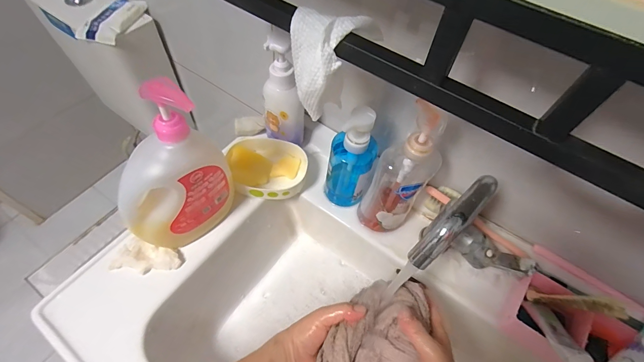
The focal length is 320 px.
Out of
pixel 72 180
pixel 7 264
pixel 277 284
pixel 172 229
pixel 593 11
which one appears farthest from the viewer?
pixel 72 180

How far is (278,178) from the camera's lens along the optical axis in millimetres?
564

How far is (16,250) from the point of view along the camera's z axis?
1.256 m

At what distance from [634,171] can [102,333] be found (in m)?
0.603

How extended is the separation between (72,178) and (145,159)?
1.510 m

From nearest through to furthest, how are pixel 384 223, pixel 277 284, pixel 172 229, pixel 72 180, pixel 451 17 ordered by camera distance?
pixel 451 17 → pixel 172 229 → pixel 384 223 → pixel 277 284 → pixel 72 180

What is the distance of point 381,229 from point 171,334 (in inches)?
13.62

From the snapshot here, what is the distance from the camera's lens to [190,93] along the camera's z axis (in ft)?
2.981

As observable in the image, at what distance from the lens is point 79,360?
1.382 ft

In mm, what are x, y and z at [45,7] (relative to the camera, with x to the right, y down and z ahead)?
(-609, -384, 709)

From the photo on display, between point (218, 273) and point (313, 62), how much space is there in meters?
0.367

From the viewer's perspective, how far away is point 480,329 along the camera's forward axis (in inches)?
18.44

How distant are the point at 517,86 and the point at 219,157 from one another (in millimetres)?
371

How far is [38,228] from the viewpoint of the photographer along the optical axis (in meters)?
1.329

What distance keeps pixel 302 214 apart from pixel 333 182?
0.125m

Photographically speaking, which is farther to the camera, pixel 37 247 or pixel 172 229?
pixel 37 247

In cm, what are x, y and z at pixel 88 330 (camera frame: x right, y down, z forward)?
(-31.3, 20.1, 43.2)

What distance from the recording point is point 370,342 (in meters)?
0.379

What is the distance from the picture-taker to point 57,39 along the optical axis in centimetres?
87.6

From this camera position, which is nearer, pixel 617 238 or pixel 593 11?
pixel 593 11

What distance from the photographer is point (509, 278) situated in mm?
498

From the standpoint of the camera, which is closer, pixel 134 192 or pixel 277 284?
pixel 134 192

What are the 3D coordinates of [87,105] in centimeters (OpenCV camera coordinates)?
(-101.9, -32.9, 139.8)
